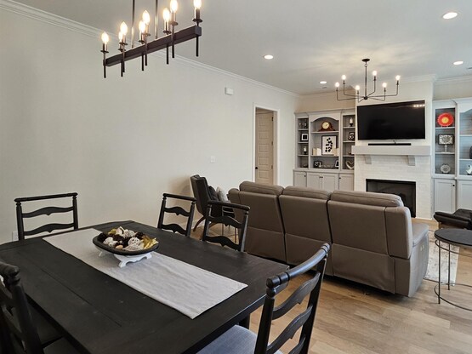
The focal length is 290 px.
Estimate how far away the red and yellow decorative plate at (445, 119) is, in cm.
586.7
